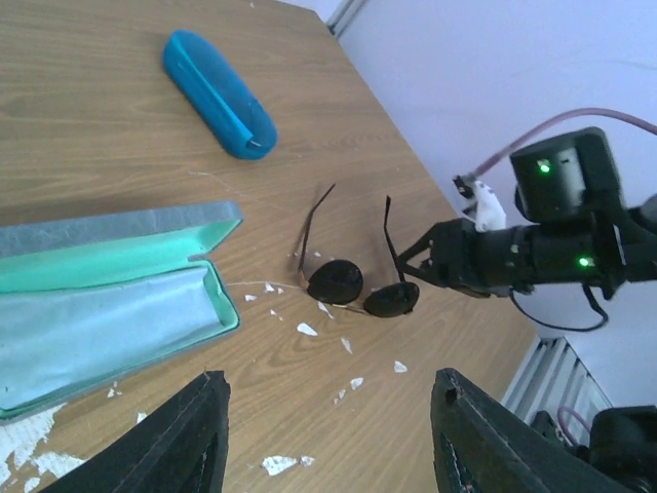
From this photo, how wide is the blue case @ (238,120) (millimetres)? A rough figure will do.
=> 59 millimeters
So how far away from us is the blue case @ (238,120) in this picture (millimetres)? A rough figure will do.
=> 407 millimeters
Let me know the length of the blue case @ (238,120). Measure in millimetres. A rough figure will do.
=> 155 millimeters
